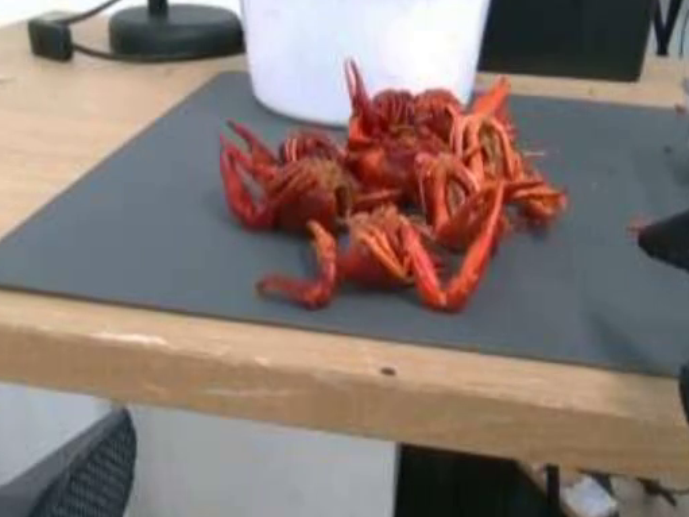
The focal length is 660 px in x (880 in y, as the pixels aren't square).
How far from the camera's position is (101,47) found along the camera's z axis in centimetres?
75.5

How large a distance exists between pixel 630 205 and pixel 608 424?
19.8 centimetres

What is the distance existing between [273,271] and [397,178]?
102mm

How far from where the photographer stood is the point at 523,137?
20.58 inches

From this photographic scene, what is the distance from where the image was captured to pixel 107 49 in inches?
29.28

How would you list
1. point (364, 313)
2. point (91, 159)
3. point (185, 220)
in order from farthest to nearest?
point (91, 159)
point (185, 220)
point (364, 313)

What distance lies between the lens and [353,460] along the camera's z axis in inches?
43.08

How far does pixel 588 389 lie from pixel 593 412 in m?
0.012

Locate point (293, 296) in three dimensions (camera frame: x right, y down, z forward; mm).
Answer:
(-23, 13, 295)

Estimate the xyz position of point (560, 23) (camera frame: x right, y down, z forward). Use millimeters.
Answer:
(221, -178, 689)

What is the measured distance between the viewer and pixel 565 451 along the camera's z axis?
248mm

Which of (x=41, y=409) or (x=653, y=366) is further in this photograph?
(x=41, y=409)

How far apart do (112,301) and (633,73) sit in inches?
23.32

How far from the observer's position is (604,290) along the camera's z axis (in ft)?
1.039

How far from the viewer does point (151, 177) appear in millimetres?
425

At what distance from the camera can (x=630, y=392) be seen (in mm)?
251

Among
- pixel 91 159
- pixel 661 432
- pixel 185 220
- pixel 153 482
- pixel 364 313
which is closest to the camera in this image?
pixel 661 432

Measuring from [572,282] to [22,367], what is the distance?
0.842 ft

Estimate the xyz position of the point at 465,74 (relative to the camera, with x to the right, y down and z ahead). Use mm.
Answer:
(97, -108, 535)

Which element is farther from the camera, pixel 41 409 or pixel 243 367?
pixel 41 409

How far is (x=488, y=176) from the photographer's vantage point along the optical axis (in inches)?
16.06

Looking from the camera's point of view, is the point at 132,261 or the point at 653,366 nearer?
the point at 653,366

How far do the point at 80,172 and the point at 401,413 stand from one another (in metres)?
0.281
